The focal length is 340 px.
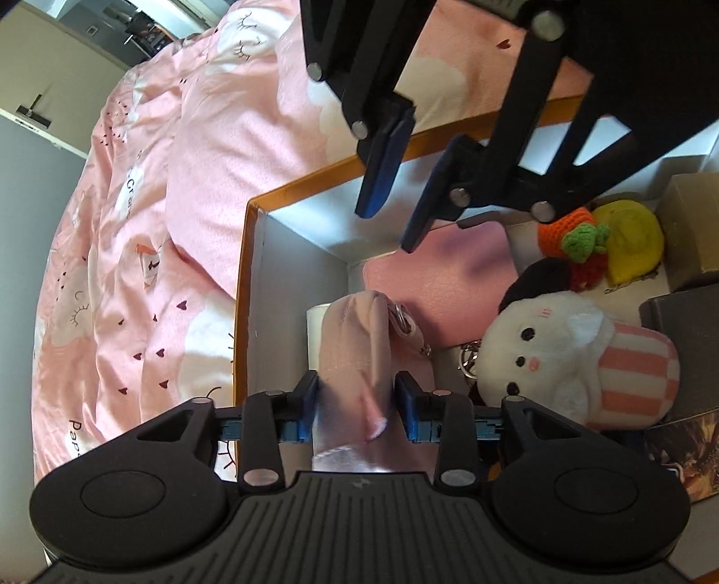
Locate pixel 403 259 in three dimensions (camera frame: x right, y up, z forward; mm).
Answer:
(28, 30, 223)

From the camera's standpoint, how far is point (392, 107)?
0.298ft

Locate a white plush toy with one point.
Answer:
(552,354)

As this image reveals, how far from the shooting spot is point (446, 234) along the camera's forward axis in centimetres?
20.9

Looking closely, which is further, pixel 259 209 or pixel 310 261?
pixel 310 261

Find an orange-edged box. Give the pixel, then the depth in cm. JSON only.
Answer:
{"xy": [245, 287], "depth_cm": 16.6}

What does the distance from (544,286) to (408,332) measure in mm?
79

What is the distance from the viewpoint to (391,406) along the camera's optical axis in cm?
13.2

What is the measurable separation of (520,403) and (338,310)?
92 millimetres

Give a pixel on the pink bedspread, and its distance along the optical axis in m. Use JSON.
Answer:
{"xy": [148, 251], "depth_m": 0.378}

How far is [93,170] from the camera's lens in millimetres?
616

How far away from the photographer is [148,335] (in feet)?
1.076

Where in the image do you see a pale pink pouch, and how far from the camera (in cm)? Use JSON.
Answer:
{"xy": [354, 354], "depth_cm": 14.2}

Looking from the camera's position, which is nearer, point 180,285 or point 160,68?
point 180,285

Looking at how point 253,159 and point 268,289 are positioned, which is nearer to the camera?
point 268,289

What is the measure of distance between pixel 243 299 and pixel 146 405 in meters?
0.222

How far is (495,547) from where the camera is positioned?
41 millimetres

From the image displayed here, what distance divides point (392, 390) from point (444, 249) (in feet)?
0.357

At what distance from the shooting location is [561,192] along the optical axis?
0.084 metres

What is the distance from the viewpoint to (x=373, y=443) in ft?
0.412

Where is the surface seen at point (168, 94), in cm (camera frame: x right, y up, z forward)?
(-37.8, 40.7, 47.6)
